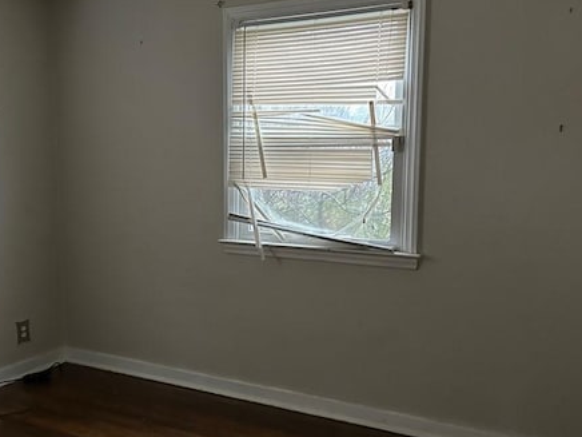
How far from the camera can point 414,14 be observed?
2.87 metres

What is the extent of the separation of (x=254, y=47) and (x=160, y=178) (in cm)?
90

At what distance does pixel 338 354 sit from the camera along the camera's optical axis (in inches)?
124

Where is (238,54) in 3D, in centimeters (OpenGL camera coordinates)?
(-28, 86, -326)

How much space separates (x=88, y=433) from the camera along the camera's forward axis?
2875mm

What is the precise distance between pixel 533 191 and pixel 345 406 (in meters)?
1.37

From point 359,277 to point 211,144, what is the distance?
107cm

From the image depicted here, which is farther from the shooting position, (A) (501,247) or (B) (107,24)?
(B) (107,24)

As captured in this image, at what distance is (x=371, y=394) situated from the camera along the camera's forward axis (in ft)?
10.1

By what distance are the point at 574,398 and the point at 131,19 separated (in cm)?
294

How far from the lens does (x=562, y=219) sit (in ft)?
8.78

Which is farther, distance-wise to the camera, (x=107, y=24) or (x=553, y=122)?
(x=107, y=24)

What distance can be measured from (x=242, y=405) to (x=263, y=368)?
23 cm

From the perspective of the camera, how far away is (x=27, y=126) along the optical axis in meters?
3.61

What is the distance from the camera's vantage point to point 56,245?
3.84m

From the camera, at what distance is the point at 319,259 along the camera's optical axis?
3136 mm

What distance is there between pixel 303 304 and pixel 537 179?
124 centimetres

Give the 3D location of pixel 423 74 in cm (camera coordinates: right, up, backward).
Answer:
(59, 64, -286)

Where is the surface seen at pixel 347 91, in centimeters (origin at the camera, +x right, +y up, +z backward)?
(27, 60, -302)

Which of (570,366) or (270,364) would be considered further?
(270,364)

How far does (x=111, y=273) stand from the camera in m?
3.71
